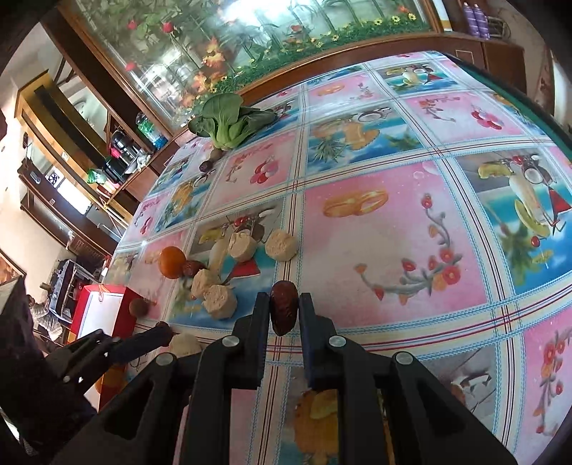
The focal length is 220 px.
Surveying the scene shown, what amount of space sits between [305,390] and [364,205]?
130mm

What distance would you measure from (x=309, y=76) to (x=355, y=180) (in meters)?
1.02

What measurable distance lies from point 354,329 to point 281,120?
0.34 metres

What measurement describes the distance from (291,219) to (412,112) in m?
0.19

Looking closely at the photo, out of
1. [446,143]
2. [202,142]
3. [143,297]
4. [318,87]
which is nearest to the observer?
[446,143]

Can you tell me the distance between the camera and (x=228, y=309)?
150 mm

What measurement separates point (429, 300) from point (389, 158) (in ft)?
0.42

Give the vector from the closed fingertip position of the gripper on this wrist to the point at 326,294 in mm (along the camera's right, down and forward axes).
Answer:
(25, -4, 2)

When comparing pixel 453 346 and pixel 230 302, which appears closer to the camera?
pixel 453 346

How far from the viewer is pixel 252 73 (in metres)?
0.91

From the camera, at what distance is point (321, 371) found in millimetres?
65

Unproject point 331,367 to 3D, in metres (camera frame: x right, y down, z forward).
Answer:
(0.017, 0.044, 0.068)

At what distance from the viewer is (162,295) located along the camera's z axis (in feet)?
0.71

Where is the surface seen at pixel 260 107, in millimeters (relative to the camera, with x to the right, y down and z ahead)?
(-51, -292, 414)

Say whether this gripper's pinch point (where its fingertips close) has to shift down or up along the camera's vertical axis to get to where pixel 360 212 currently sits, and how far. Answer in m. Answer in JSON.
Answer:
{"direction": "up", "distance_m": 0.058}

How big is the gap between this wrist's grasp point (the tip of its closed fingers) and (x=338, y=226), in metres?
0.07

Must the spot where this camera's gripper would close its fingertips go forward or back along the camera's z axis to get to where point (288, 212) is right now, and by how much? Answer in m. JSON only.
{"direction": "forward", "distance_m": 0.059}

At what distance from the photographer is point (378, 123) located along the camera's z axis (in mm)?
205

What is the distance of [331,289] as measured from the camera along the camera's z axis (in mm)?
131

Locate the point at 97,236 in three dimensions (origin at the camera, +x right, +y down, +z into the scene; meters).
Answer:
(-2.907, -0.087, 2.529)

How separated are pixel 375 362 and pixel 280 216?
144mm

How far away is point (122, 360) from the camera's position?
12.1 centimetres

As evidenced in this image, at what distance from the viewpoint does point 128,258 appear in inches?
13.05

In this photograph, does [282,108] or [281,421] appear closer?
[281,421]

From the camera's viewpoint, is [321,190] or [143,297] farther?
[143,297]

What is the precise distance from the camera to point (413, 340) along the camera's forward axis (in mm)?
91

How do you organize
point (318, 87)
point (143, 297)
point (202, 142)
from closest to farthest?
point (143, 297)
point (318, 87)
point (202, 142)
